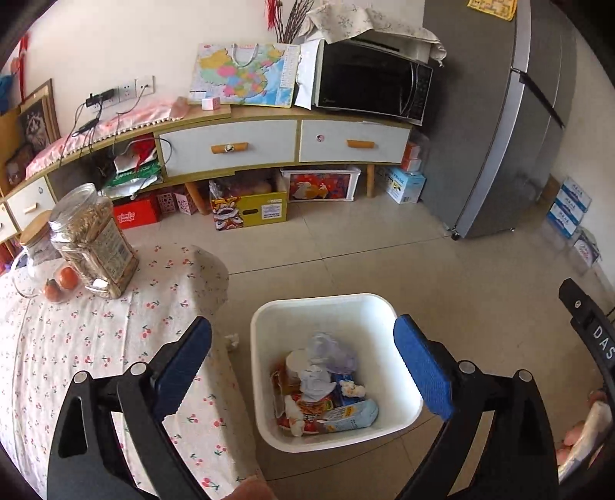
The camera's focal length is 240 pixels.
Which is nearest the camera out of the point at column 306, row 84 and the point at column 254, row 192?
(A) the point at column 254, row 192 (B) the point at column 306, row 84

B

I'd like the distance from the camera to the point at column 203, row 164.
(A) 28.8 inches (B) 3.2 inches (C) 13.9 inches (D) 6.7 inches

A

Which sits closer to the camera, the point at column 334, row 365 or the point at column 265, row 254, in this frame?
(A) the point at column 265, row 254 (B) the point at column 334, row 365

B

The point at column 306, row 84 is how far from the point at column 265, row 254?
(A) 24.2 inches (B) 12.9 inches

A

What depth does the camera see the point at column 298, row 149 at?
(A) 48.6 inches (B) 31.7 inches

B

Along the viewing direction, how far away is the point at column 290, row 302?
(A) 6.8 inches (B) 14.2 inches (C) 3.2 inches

B

